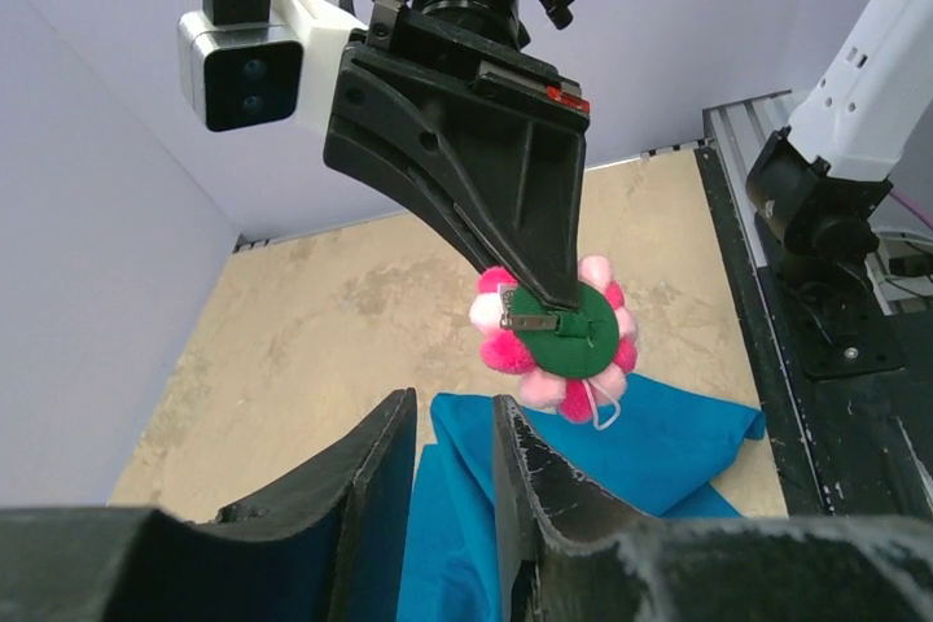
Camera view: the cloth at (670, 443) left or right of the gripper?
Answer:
Going by the photo, right.
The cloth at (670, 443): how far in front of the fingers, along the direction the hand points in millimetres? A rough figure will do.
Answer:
Close to 128 mm.
